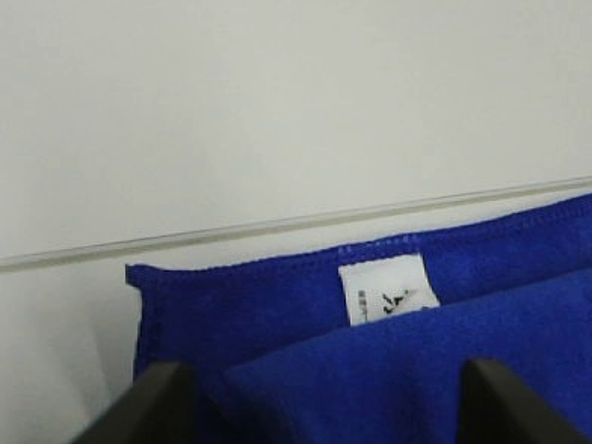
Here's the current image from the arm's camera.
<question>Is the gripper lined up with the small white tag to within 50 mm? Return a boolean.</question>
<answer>true</answer>
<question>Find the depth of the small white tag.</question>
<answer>approx. 203 mm</answer>
